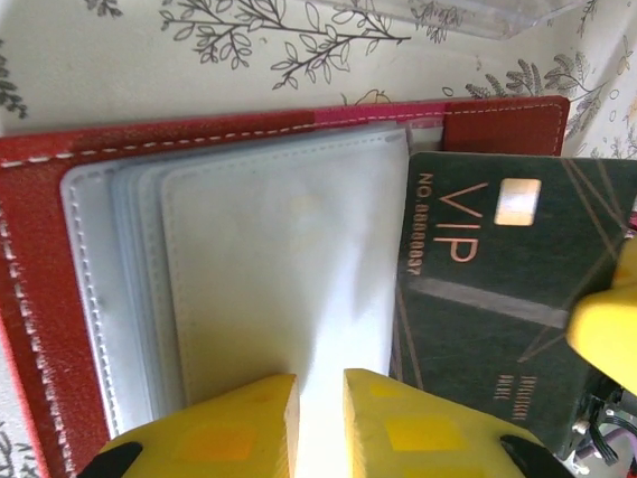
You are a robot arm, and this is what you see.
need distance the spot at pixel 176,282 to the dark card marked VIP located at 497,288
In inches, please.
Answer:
3.1 inches
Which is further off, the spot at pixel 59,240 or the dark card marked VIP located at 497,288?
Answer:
The dark card marked VIP located at 497,288
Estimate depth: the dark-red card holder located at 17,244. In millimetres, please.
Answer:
57 millimetres
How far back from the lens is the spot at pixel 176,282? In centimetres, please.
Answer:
6.8 centimetres
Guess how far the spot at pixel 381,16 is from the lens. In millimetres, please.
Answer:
95 millimetres
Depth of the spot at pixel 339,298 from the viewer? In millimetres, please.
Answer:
96 millimetres
